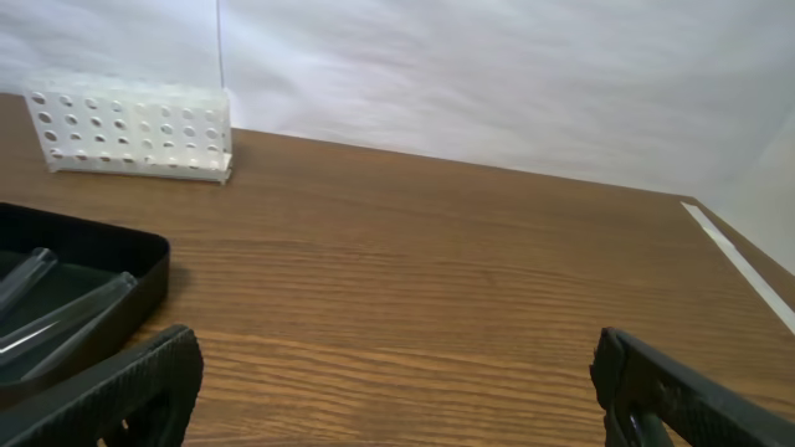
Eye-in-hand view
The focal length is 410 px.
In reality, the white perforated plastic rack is 9.7 cm wide.
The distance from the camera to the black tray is 31.3 cm.
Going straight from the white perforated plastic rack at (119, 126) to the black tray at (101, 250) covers 16.3 cm.
